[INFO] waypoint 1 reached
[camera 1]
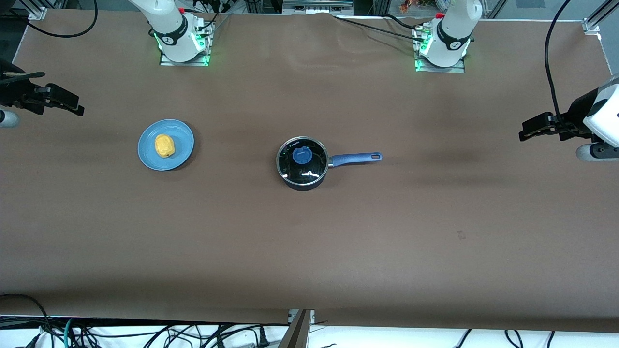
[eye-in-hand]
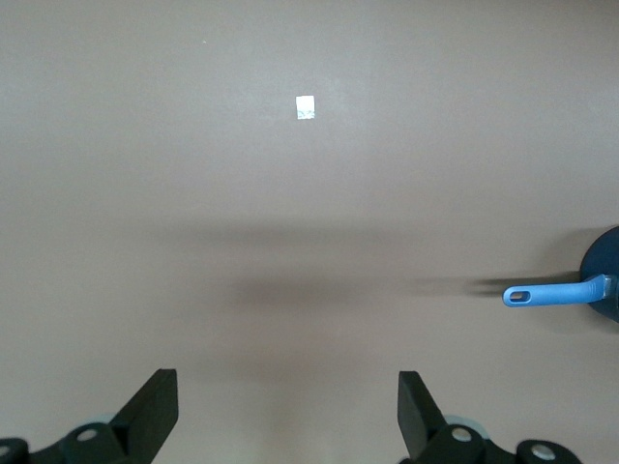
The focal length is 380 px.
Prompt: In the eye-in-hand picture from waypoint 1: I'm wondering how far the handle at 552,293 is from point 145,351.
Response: 60.3 centimeters.

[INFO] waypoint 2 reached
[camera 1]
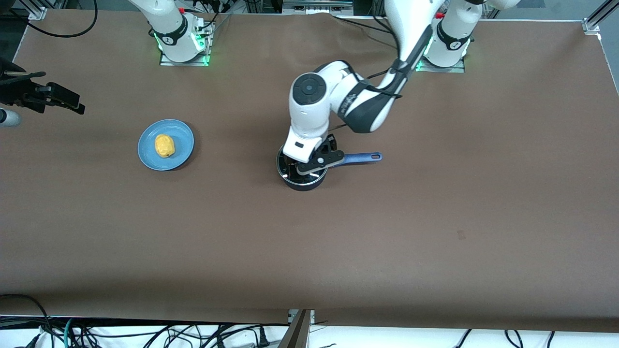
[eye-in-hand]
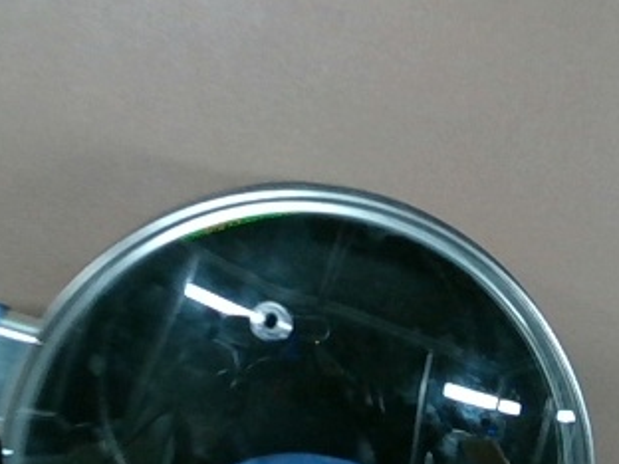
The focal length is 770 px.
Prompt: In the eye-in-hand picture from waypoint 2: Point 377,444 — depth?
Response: 20.8 centimeters.

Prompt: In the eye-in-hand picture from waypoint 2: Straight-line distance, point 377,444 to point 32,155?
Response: 17.4 centimeters.

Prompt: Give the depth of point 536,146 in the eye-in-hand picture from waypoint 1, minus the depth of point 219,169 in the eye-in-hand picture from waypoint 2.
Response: 25.2 centimeters.

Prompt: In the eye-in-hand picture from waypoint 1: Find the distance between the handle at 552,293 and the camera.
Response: 49.5 centimeters.

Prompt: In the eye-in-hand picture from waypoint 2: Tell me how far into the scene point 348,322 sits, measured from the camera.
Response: 20.8 centimeters.

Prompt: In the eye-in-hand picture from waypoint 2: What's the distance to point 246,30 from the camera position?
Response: 29.1 centimeters.

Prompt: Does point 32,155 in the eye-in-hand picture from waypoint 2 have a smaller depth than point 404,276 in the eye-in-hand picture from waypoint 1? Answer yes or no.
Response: Yes.

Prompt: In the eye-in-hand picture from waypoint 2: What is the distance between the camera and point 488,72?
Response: 29.7 centimeters.

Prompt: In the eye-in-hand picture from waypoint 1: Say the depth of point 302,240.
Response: 56.5 centimeters.

